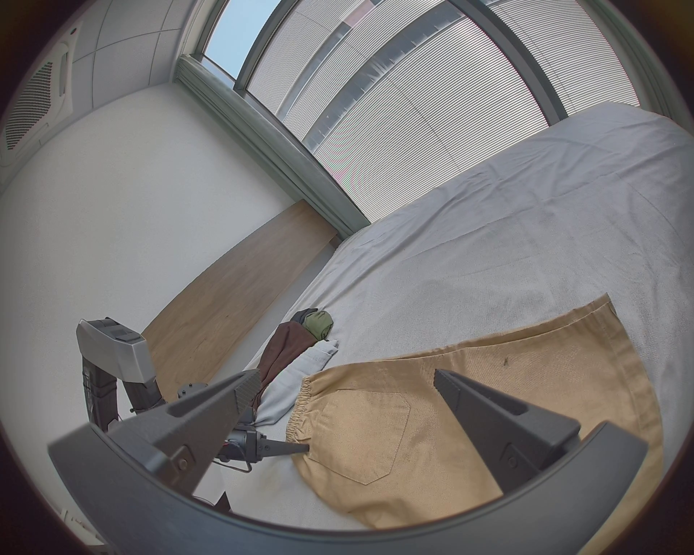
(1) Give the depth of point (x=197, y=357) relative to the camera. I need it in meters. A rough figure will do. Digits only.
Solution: 0.69
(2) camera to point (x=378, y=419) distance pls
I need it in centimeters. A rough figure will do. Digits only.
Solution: 21
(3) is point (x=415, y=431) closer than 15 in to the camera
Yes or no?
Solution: Yes
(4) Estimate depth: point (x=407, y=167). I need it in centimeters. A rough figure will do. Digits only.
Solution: 102
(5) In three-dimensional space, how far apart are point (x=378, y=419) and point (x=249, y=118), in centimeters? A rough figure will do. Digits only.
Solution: 172
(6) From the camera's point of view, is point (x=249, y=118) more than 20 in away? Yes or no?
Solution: Yes
